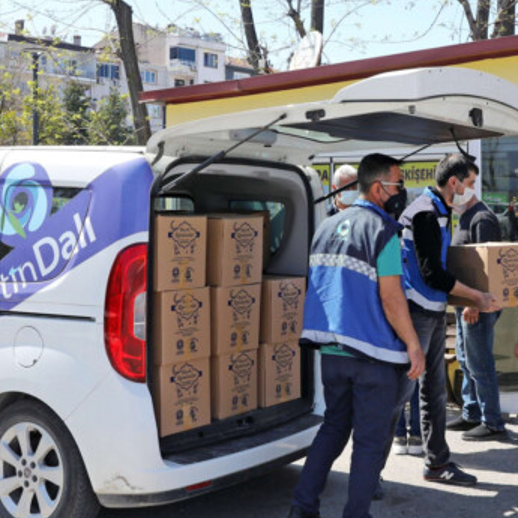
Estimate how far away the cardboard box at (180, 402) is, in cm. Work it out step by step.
Edge pixels: (183, 362), (183, 432)
True span ≈ 34.2 cm
Apparent span = 432 − 362 = 70 px
Focal length ≈ 970 px
Depth = focal length × true span / apparent span = 970 × 34.2 / 70 = 473.9 cm
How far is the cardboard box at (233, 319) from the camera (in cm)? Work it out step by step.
Edge pixels: (234, 286), (234, 352)
True span ≈ 34.4 cm
Apparent span = 352 − 286 = 66 px
Depth = focal length × true span / apparent span = 970 × 34.4 / 66 = 505.6 cm
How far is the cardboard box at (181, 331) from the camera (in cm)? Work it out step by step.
Edge pixels: (181, 289), (181, 361)
True span ≈ 34.9 cm
Apparent span = 361 − 289 = 72 px
Depth = focal length × true span / apparent span = 970 × 34.9 / 72 = 470.2 cm
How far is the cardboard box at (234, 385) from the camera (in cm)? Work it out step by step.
Edge pixels: (234, 351), (234, 416)
True span ≈ 33.9 cm
Apparent span = 416 − 351 = 65 px
Depth = focal length × true span / apparent span = 970 × 33.9 / 65 = 505.9 cm
